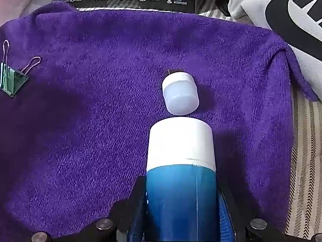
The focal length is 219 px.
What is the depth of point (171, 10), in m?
0.234
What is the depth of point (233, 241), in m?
0.069
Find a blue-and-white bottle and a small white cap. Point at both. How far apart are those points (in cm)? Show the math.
Blue-and-white bottle: pixel (181, 191), depth: about 9.1 cm
Small white cap: pixel (180, 93), depth: about 13.8 cm
Gap in the image plane: about 4.9 cm
Depth gap = 13.8 - 9.1 = 4.7 cm
Total distance = sqrt(gap in the image plane^2 + depth gap^2) = sqrt(4.9^2 + 4.7^2) = 6.8 cm
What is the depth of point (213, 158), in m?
0.108
